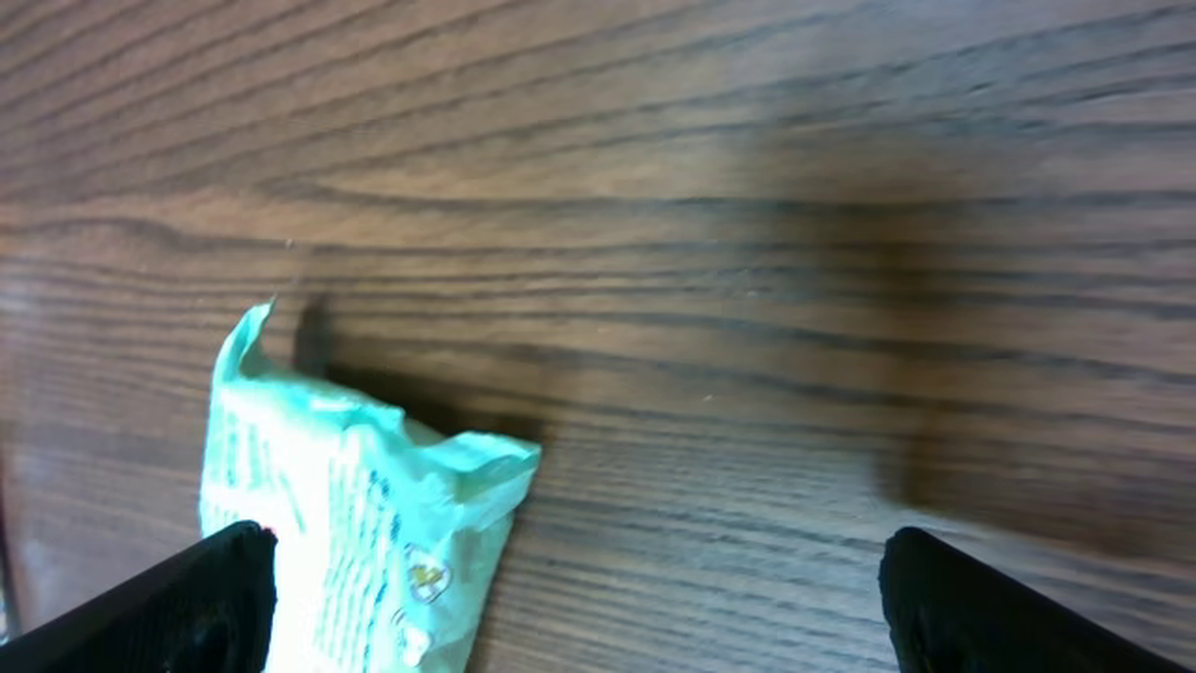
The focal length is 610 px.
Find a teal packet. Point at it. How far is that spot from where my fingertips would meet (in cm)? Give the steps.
Where the fingertips would meet: pixel (592, 556), depth ≈ 9.5 cm
Teal packet: pixel (384, 498), depth ≈ 11.7 cm
Ahead = object depth - fingertip depth = 11.7 - 9.5 = 2.2 cm
Right of the fingertips ≈ -4.0 cm
Down from the fingertips ≈ -0.3 cm
Distance = sqrt(ahead^2 + right^2 + down^2) = sqrt(2.2^2 + (-4.0)^2 + (-0.3)^2) = 4.6 cm
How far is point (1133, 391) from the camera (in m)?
0.091
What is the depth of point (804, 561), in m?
0.116
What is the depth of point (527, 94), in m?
0.117
